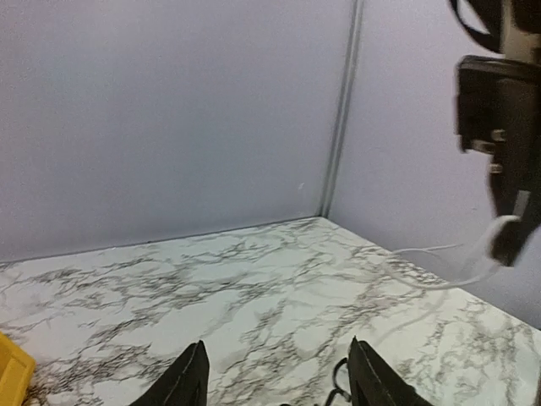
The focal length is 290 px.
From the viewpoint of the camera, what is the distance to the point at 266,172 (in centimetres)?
73.1

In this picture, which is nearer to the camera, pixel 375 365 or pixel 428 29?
pixel 375 365

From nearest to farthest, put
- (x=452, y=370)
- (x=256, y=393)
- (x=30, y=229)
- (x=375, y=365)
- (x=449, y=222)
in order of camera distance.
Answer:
1. (x=375, y=365)
2. (x=256, y=393)
3. (x=452, y=370)
4. (x=30, y=229)
5. (x=449, y=222)

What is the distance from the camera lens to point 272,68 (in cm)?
63.1

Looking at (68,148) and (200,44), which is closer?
(68,148)

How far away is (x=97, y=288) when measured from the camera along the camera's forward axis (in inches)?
15.39

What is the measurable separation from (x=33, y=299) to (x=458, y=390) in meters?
0.637

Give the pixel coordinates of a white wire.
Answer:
(448, 284)

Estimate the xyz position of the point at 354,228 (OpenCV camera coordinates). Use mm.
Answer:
(239, 61, 843)

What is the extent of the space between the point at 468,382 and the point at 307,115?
707 mm

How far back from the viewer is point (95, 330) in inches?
12.19

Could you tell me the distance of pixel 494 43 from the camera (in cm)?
13.7

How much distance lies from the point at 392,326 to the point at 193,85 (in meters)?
0.584

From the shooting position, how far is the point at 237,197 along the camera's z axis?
702mm

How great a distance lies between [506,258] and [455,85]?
664mm

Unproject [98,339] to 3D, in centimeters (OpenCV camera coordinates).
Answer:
(-23.1, 17.0, 29.6)

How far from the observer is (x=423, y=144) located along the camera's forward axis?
2.114 feet

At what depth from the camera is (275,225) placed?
75.6 centimetres
